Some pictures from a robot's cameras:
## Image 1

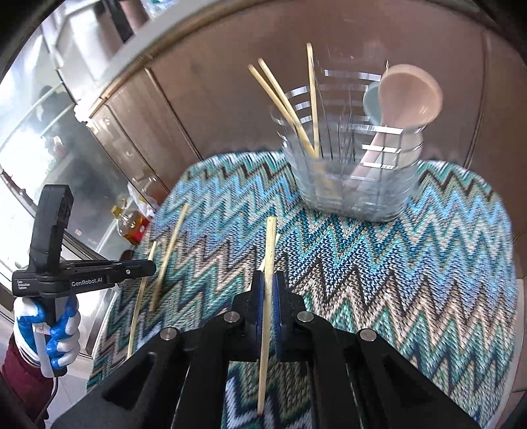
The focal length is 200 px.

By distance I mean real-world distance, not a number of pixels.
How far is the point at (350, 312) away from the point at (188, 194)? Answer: 32.6 centimetres
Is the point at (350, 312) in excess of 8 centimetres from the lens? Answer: yes
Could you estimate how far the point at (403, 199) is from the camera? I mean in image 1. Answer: 17.5 centimetres
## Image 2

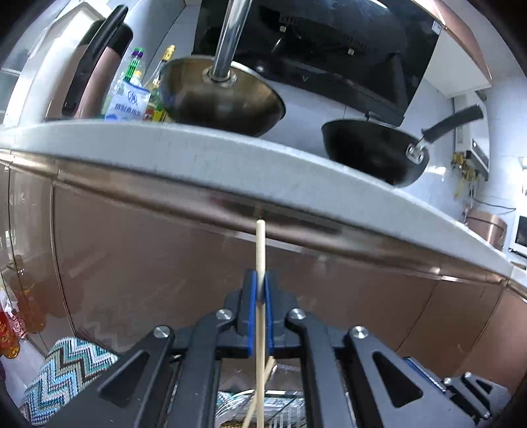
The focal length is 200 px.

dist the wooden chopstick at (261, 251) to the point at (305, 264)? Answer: 7.7 centimetres
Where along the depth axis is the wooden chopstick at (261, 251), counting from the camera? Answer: 12.6 centimetres
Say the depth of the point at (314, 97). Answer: 67.2 centimetres
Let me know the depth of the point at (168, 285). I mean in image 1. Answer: 25.3 centimetres
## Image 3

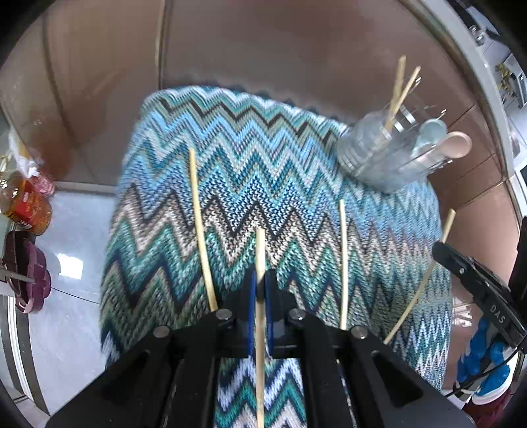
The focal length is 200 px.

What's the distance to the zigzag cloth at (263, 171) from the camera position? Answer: 22.4 centimetres
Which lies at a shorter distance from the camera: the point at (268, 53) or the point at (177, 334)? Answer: the point at (177, 334)
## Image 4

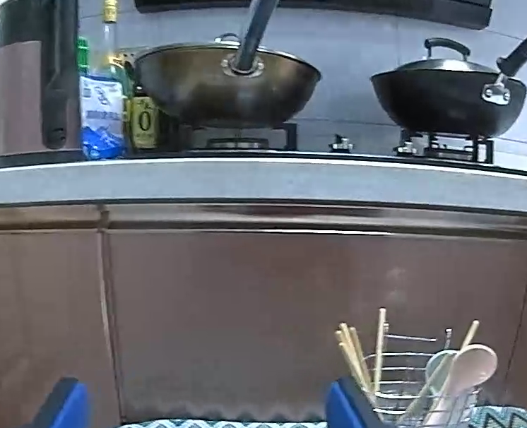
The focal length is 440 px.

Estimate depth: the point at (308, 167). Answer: 48.5 centimetres
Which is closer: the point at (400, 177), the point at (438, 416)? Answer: the point at (438, 416)
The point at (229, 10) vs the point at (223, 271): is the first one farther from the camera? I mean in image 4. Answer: yes
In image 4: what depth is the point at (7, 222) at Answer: 49.4 centimetres
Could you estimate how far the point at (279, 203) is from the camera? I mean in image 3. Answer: 21.5 centimetres
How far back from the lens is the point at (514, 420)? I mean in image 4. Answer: 48.5 centimetres
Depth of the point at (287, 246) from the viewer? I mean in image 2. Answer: 18.1 centimetres
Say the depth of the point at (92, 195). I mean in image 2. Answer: 16.6 centimetres
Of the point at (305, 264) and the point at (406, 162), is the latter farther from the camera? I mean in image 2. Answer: yes
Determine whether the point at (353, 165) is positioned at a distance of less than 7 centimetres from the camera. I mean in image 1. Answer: no
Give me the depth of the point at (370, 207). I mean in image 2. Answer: 16.9 centimetres
